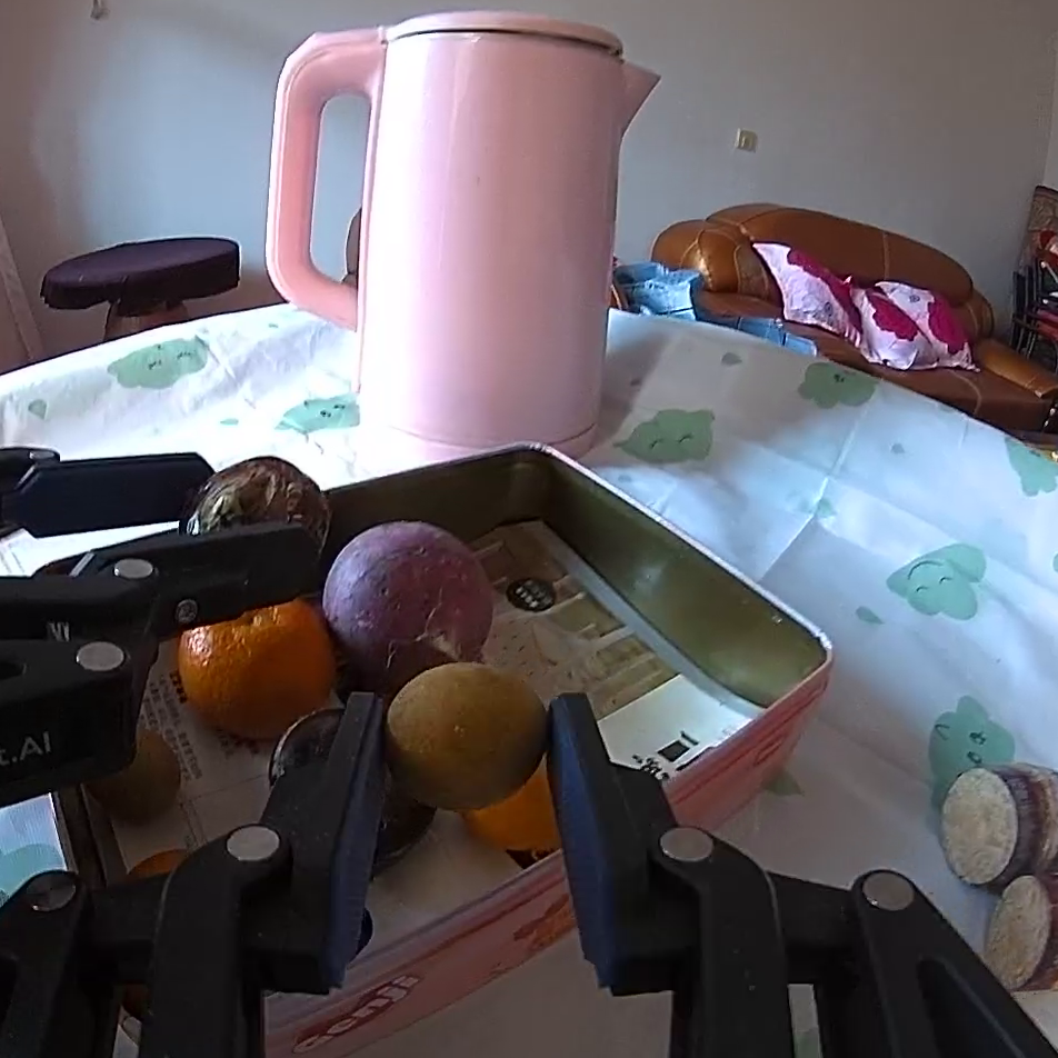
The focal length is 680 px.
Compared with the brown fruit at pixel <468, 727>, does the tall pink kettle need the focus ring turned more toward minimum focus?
No.
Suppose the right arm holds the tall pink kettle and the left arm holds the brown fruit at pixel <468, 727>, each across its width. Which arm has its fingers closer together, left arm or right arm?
Left arm.
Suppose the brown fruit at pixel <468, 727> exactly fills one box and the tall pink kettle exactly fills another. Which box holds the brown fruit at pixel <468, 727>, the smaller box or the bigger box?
The smaller box.
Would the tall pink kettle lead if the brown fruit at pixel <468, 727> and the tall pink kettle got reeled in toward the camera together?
No.
